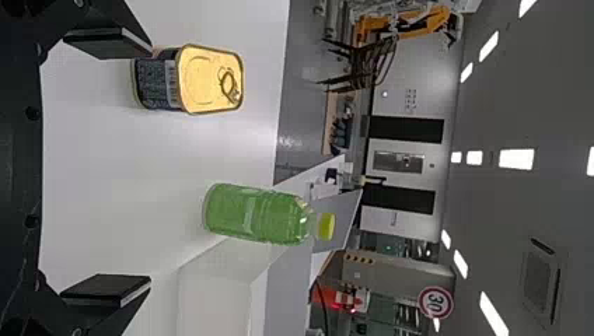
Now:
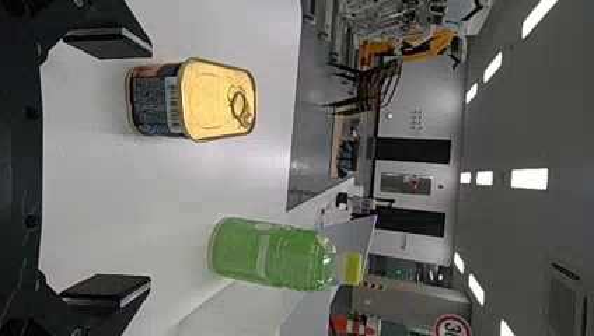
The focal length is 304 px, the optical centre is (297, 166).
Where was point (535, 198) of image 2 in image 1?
[521, 177]
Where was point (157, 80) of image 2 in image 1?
[158, 62]
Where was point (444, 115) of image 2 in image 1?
[439, 94]
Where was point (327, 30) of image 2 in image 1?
[322, 4]
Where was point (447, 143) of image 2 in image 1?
[440, 122]
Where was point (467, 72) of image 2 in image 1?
[463, 50]
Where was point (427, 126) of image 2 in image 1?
[421, 105]
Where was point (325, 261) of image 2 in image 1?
[302, 219]
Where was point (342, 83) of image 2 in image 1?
[337, 60]
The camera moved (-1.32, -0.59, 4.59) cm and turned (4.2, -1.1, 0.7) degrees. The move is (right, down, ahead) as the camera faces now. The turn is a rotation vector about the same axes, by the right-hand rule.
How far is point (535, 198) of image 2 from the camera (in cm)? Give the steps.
Same point in image 1: (521, 177)
Lens distortion: small
Corrected for the turn = (521, 177) rotated by (-4.2, 1.1, -0.7) degrees = (532, 197)
Parallax in x = 532 - 535 = -3 px, too small to triangulate
Depth ≈ 386.1 cm
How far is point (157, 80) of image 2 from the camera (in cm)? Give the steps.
Same point in image 1: (158, 62)
Lens distortion: small
Corrected for the turn = (158, 62) rotated by (-4.2, 1.1, -0.7) degrees = (167, 89)
Parallax in x = 167 - 157 = 10 px
Pixels from centre = 167 - 297 = -130 px
Depth = (focal length * move right - pixels from centre * move ahead) / parallax = (304 * (-1.32) - (-130) * 4.59) / 10 = (-401.28 - (-596.7)) / 10 = 195.42 / 10 = 19.5 cm
